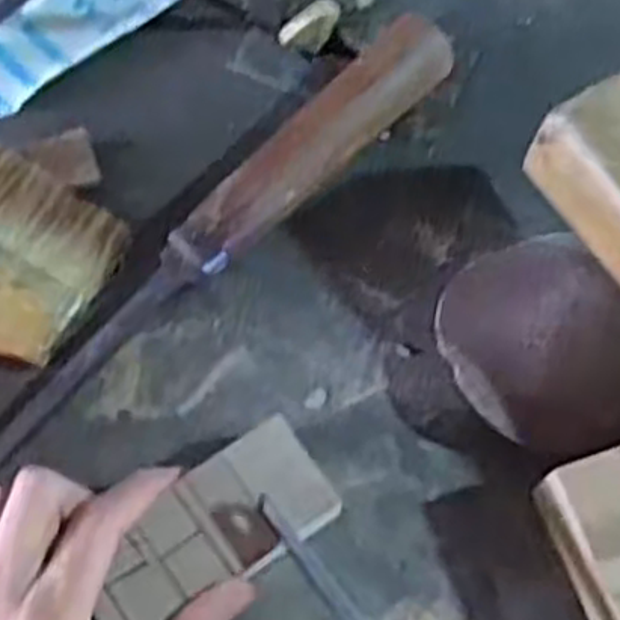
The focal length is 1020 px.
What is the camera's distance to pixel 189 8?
1.553 feet

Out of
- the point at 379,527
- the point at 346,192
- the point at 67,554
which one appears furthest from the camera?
the point at 346,192

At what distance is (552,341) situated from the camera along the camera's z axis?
40.6cm

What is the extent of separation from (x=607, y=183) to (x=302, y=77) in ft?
0.542

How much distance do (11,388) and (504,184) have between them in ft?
0.744

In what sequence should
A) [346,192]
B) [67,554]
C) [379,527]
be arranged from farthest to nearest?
[346,192]
[379,527]
[67,554]

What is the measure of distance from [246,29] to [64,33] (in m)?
0.085

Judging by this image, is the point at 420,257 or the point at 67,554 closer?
the point at 67,554

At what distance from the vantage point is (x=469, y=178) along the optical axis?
449 mm

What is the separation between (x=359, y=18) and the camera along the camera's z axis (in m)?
0.483

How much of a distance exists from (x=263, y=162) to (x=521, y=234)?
11.4cm

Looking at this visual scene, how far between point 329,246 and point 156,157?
89mm

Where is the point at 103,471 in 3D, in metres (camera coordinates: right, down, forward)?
(-0.083, 0.064, 0.406)

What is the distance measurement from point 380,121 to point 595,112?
0.338 feet

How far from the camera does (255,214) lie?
420 millimetres

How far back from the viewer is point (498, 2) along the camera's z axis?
48.4 centimetres

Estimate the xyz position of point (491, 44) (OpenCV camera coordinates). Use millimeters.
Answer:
(85, -124, 476)

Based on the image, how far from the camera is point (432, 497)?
405 millimetres

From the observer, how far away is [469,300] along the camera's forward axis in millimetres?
416

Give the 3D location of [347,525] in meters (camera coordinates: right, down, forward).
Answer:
(0.015, 0.085, 0.401)

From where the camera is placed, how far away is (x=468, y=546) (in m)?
0.400

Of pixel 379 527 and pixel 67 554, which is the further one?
pixel 379 527

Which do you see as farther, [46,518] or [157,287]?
[157,287]
